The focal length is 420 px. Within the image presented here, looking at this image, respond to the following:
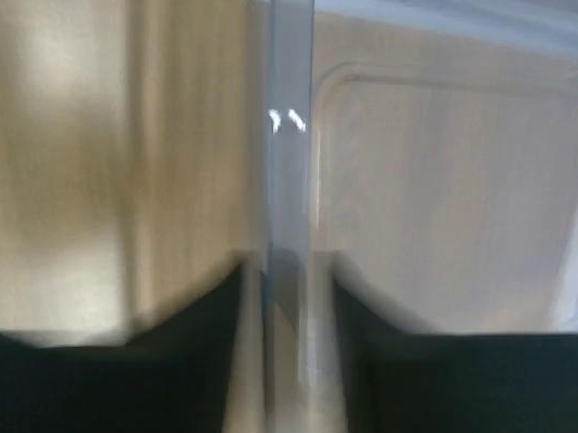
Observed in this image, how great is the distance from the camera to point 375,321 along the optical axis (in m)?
0.085

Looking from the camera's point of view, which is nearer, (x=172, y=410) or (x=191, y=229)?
(x=172, y=410)

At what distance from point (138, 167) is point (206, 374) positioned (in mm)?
100

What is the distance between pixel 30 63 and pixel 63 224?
0.057 metres

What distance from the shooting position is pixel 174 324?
8.6 cm

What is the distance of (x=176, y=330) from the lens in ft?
0.268

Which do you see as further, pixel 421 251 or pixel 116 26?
pixel 421 251

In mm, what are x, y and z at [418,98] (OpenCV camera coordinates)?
(72, -65, 231)

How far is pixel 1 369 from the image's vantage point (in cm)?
3.7

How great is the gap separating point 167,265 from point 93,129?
6.5 centimetres

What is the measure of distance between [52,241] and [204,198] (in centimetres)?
6.1

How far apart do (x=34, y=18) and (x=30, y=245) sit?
0.255ft

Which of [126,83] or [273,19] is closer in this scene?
[126,83]

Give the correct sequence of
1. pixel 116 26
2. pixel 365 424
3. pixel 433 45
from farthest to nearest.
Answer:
1. pixel 433 45
2. pixel 116 26
3. pixel 365 424

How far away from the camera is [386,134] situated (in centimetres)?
22.5

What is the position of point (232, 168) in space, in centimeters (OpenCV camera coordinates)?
(-2.5, -2.1, 18.9)

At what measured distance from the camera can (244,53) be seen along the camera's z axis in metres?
0.174

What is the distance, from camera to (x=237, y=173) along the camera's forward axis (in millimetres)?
191

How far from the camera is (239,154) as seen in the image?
0.188 m

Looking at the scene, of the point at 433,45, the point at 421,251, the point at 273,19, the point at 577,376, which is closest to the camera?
the point at 577,376

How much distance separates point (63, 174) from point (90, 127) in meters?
0.020

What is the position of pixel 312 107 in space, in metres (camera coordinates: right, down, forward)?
(0.011, -0.052, 0.199)

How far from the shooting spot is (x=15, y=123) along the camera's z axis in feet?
0.468
